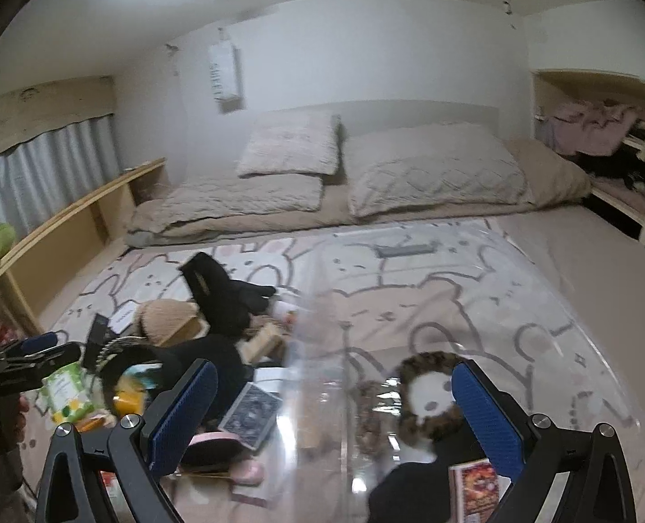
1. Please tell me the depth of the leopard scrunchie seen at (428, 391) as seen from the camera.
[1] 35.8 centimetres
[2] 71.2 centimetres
1
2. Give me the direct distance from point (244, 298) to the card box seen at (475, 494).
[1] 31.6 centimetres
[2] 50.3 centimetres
2
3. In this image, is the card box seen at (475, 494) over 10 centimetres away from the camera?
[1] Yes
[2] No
1
